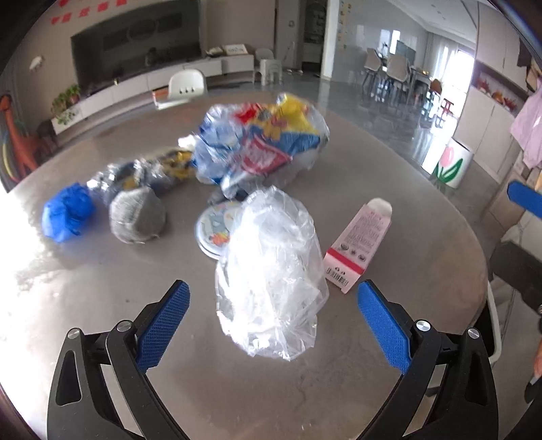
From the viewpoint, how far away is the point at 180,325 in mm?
122

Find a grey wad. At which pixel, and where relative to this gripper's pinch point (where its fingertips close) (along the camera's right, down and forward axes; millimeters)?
[137,215], offset (-109, -44, 14)

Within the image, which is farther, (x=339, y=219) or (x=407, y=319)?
(x=339, y=219)

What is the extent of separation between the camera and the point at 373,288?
0.092m

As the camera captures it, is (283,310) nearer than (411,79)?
Yes

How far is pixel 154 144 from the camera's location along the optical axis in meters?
0.291

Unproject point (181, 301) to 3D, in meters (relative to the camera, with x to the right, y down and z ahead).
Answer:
(-0.047, 0.039, 0.097)

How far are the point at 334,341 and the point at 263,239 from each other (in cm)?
8.7

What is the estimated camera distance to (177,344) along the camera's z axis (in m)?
0.113

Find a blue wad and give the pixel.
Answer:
[68,212]

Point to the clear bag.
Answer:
(271, 271)

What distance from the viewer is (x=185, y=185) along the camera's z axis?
8.54 inches

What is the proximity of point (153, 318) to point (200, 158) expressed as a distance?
4.61 inches

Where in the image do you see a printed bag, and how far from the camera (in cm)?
(261, 142), 15.3 cm

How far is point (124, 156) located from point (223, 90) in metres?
2.377

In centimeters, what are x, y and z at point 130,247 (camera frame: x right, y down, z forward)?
(-13.1, 1.9, 16.1)

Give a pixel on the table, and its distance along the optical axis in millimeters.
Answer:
[407, 237], 180 millimeters

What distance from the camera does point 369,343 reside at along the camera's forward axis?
0.117m

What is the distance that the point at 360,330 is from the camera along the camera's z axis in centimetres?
12.4

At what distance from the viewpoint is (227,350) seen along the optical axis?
4.48 inches

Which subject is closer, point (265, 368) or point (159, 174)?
point (265, 368)

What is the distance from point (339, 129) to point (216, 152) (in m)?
0.289
